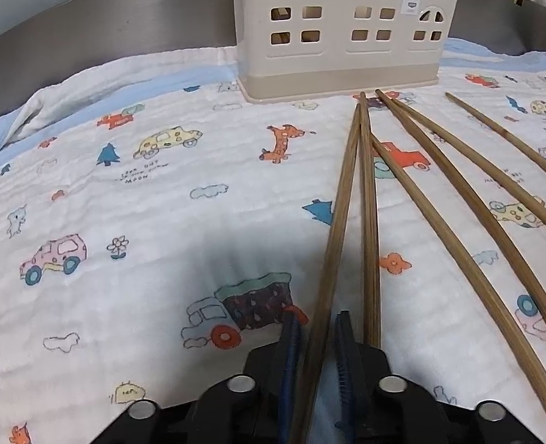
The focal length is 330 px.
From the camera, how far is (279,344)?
0.098 m

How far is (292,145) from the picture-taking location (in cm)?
20.5

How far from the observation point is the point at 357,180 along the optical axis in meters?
0.180

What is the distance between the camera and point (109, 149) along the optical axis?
21.8cm

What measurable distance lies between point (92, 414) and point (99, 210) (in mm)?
116

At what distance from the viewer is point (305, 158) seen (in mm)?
195

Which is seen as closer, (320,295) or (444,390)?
(444,390)

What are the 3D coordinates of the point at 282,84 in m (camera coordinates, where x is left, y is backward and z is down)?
(-0.005, -0.237, -0.107)

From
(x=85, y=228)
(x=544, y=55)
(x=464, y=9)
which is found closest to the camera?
(x=85, y=228)

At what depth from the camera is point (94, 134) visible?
0.235 meters

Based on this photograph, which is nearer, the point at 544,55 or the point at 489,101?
the point at 489,101

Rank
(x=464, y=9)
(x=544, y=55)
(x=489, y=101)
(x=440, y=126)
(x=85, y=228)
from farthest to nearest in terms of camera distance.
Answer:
(x=544, y=55), (x=464, y=9), (x=489, y=101), (x=440, y=126), (x=85, y=228)

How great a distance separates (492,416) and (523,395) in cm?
7.3

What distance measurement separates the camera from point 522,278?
0.129 m

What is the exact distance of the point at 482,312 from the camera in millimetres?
122

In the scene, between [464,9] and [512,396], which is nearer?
[512,396]

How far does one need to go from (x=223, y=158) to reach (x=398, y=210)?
10.9cm

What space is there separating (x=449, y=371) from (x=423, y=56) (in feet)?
0.859

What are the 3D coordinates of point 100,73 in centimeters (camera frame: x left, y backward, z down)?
(17.1, -26.1, -14.4)

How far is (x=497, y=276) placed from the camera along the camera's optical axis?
5.22 inches

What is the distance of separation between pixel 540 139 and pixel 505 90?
101 mm

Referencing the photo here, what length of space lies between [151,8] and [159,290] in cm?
27.1

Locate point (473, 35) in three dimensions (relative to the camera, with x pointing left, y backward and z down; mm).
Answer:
(-290, -365, -292)
